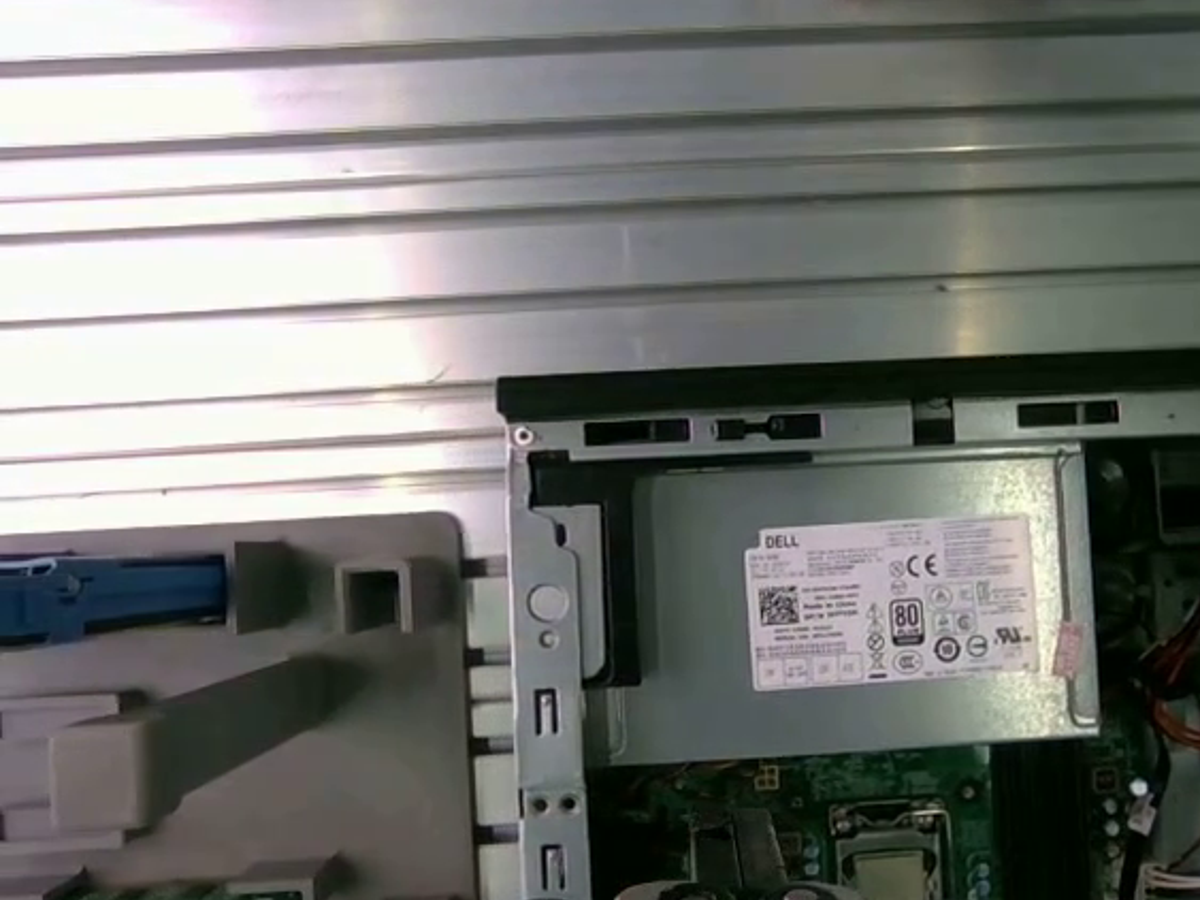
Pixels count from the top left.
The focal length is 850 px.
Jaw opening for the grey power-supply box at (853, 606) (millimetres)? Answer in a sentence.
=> My estimate is 76 mm.
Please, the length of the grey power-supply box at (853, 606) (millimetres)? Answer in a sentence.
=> It's about 120 mm long.
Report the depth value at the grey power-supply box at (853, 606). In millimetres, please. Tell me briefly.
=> Approximately 224 mm.
